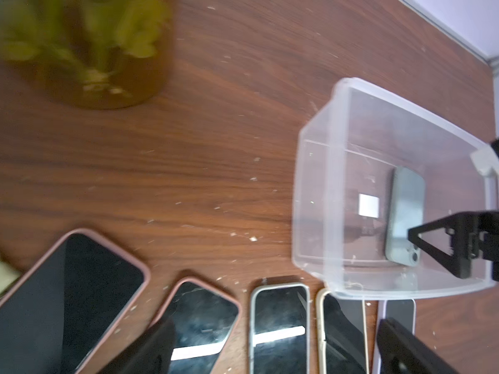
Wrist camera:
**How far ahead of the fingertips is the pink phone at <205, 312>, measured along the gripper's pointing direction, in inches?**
3.3in

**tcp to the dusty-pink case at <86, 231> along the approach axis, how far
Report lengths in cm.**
9.1cm

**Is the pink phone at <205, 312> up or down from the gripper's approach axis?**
Down

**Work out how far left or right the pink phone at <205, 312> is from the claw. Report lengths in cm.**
Left: 7.1cm

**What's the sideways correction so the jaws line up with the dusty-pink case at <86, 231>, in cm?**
Left: 16.4cm

